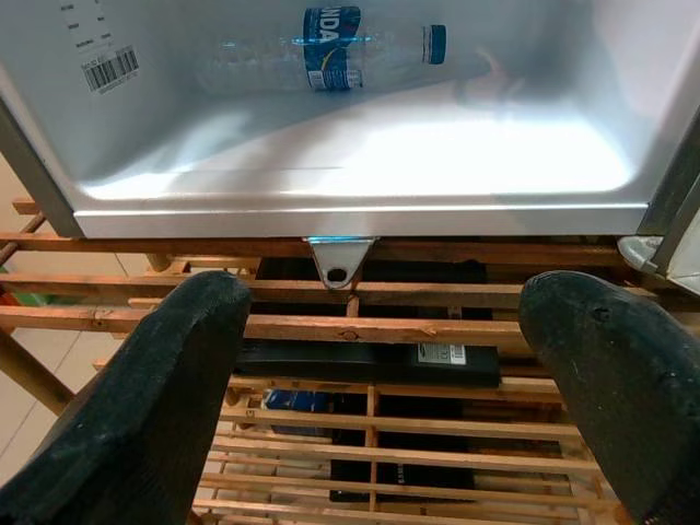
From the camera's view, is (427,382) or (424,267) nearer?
(424,267)

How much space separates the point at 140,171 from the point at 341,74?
0.180m

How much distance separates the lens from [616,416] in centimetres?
7.3

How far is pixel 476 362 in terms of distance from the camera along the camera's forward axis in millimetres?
399

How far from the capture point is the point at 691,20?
0.657 ft

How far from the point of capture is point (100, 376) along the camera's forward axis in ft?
0.203

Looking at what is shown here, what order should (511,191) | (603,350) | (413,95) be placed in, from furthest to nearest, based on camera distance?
(413,95)
(511,191)
(603,350)

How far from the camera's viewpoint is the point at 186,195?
0.965 ft

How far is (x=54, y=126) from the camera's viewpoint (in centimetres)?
27.6

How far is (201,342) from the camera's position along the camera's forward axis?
0.074 meters

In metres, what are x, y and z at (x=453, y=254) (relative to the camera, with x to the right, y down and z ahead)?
(0.069, -0.002, 0.294)

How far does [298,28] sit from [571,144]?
0.247 m

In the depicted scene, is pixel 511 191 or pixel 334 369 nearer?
pixel 511 191

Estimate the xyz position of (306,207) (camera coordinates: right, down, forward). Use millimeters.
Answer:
(-28, -32, 286)

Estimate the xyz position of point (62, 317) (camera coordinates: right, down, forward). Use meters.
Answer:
(-0.180, 0.038, 0.274)

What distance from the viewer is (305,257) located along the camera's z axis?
30.9 cm

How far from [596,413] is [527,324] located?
2.4 centimetres

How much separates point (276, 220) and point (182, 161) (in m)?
0.096

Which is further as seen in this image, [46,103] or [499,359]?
[499,359]

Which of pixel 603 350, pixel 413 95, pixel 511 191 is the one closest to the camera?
pixel 603 350

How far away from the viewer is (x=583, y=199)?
0.260 meters

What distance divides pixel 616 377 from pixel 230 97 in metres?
0.392

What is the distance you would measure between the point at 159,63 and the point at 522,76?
1.025 feet
